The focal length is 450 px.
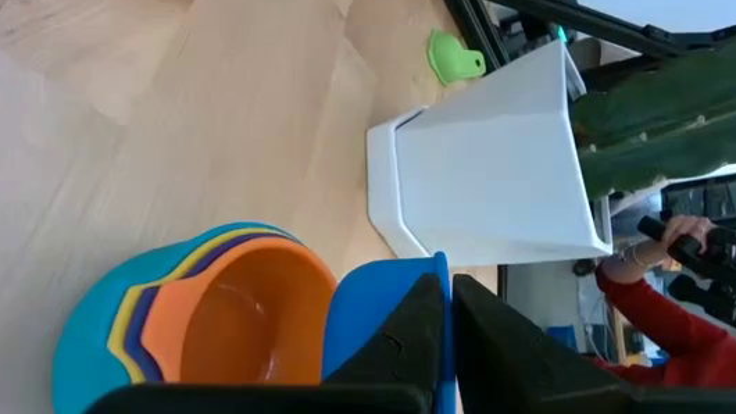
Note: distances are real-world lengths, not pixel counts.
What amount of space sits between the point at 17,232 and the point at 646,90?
0.299 m

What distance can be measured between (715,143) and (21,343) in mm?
316

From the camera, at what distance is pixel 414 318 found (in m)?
0.079

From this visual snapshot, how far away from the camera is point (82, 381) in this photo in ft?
0.417

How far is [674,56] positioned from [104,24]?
2.023 ft

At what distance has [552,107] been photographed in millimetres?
237

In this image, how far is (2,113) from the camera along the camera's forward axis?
0.143m

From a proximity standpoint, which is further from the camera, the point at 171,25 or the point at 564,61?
the point at 564,61

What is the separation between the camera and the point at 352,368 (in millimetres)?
62

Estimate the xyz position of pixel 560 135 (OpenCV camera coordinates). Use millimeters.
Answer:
(104, -38, 235)

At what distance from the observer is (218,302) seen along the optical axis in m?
0.181

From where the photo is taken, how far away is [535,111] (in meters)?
0.243

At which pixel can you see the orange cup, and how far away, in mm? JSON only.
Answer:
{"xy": [238, 327], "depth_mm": 186}

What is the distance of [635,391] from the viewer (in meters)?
0.034

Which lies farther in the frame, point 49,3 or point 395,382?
point 49,3

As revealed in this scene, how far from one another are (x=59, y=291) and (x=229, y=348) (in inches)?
2.48

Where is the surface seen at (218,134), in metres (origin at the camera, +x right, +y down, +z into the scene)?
(-0.068, -0.033, 0.212)

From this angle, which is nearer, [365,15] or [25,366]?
[25,366]
